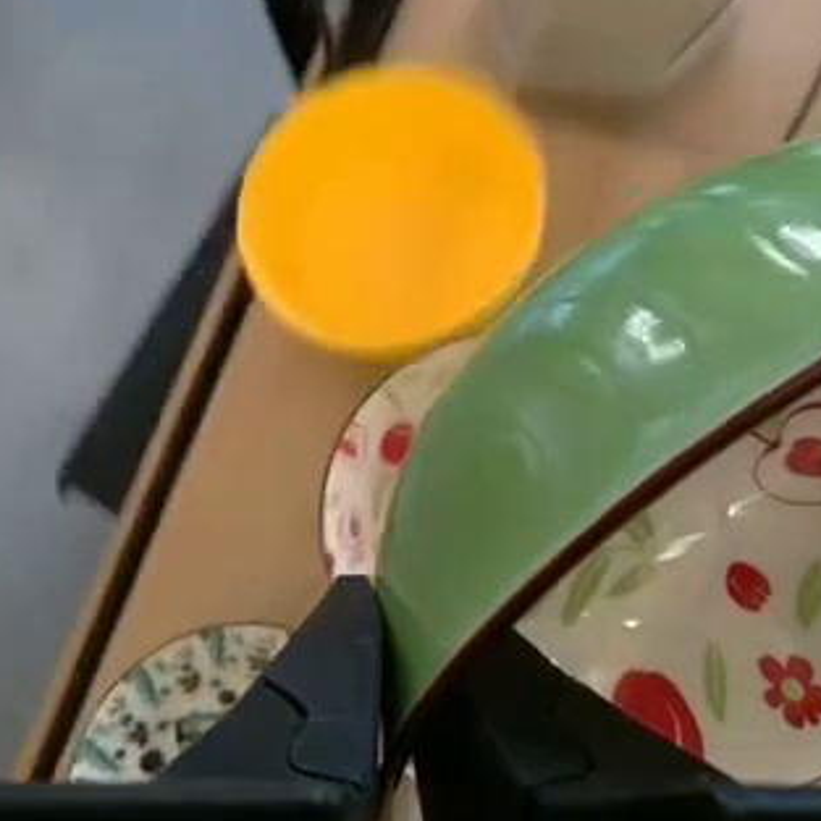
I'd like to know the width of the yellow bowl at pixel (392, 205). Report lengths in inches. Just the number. 4.7
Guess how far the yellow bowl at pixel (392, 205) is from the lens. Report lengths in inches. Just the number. 13.9
